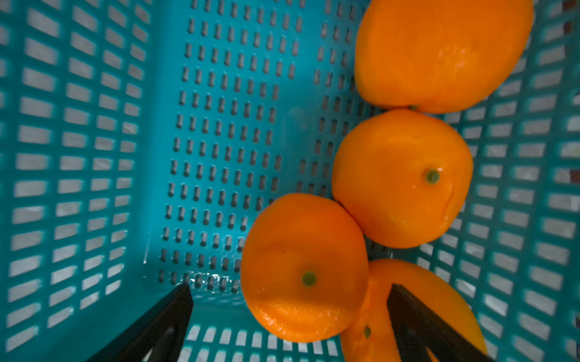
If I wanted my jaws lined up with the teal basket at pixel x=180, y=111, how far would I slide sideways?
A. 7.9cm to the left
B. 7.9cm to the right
A
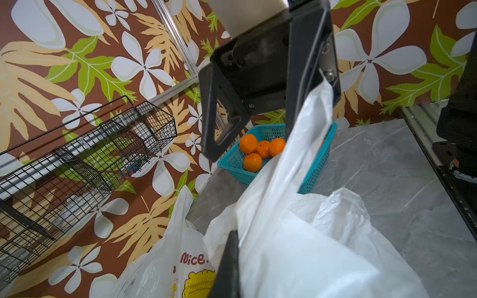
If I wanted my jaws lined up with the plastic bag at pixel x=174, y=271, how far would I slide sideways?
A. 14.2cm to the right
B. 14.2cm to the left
B
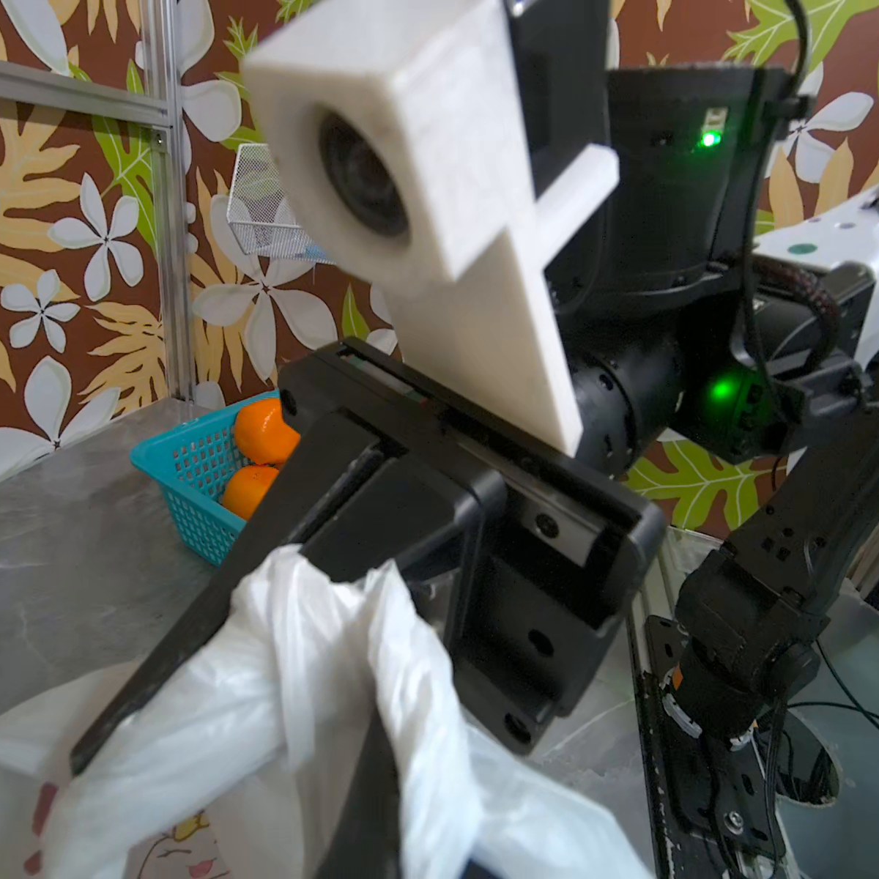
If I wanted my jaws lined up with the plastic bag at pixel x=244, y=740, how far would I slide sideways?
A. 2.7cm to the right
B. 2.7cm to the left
B
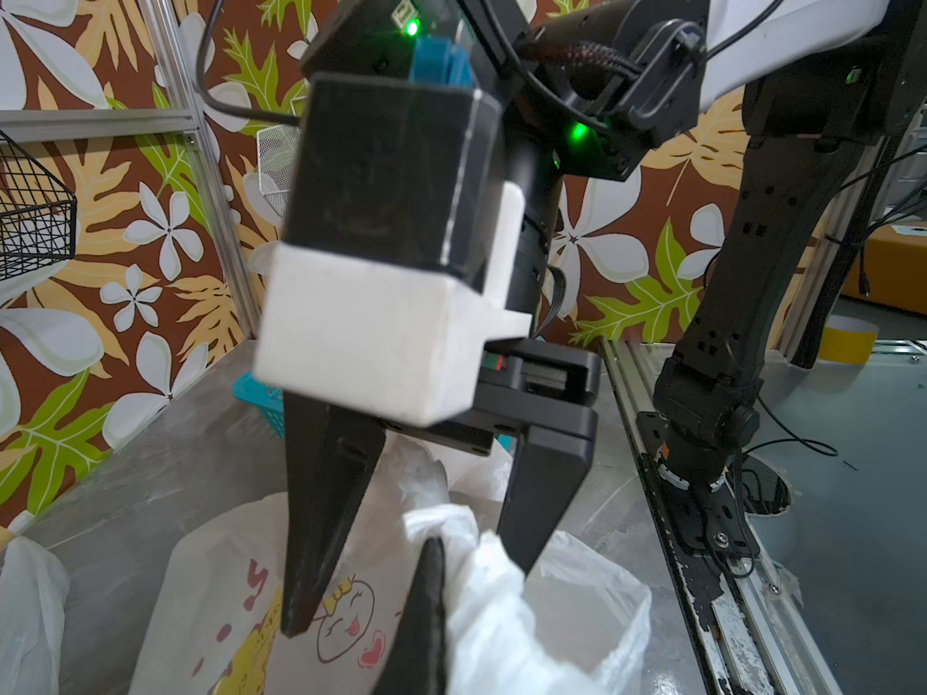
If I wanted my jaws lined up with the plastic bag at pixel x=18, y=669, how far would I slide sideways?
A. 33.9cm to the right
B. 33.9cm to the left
B
